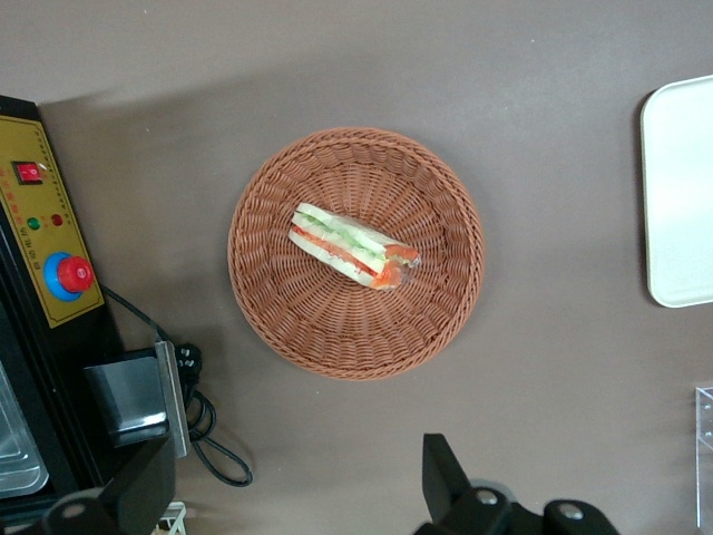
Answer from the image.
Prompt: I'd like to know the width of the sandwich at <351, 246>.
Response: About 0.053 meters across.

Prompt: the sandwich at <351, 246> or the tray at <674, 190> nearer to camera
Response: The sandwich is nearer the lens.

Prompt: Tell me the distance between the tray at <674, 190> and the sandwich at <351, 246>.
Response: I'd say 0.396 meters.

